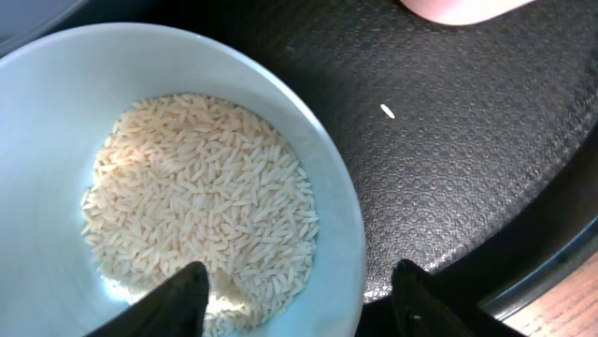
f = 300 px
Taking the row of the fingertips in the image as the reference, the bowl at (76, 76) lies above it.
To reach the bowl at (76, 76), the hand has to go left.
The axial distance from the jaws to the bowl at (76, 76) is 1.8 cm.
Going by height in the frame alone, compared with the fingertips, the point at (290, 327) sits lower.
